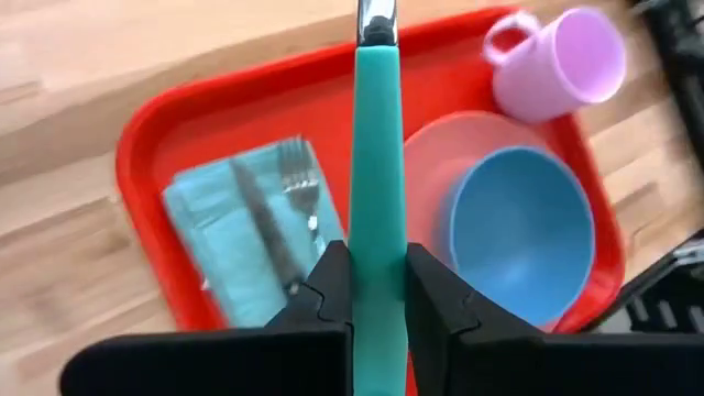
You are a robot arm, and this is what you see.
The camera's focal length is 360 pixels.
<question>Going by the picture, should the pink mug be shifted left or right to make it more off-centre?</question>
<answer>Right.</answer>
<question>If a sensor reports each object's distance from the lens in meters, which reading would be lower, the teal handle or the pink mug?</question>
<answer>The teal handle.</answer>
<question>Which side of the teal handle needs a block so the pink mug can't slide sideways into it, left or right, from the camera's view?</question>
<answer>Right.</answer>
<question>Suppose we store range-from-camera for the pink mug and the teal handle. Which gets the maximum of the two ranges, the pink mug or the teal handle?</question>
<answer>The pink mug.</answer>
<question>Plotting raw top-origin pixel (x, y) centers on a standard y-up chart, which point sits nearer the chart's bottom, the teal handle or the pink mug?</question>
<answer>The pink mug.</answer>
